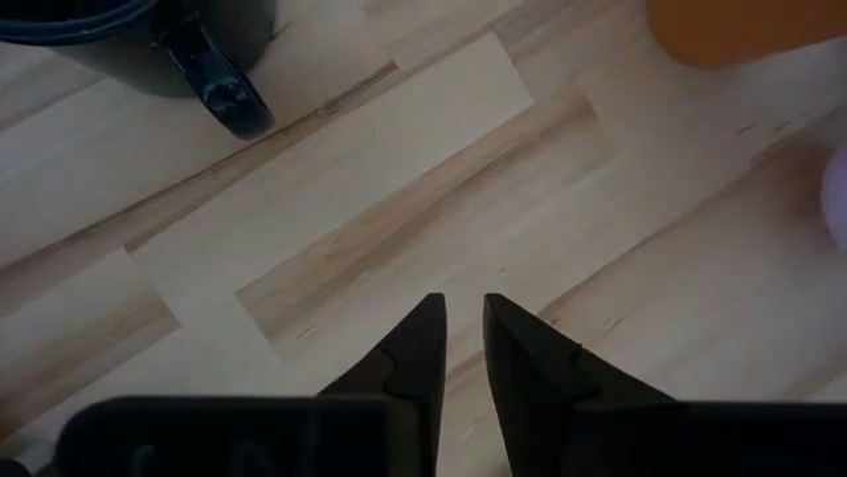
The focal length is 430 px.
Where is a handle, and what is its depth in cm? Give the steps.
Position in the image: (221, 86)
Opposite edges: (197, 95), (232, 66)
Size in pixels = sqrt((232 - 197)**2 + (95 - 66)**2) = 45 px
Real size ~ 1.5 cm
Depth = focal length * real size / size in pixels = 430 * 1.5 / 45 = 14.3 cm
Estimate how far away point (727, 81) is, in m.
0.233
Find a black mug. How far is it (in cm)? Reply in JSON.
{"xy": [175, 47], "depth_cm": 13.3}
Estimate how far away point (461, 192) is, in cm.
21.8
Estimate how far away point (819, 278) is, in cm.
25.0
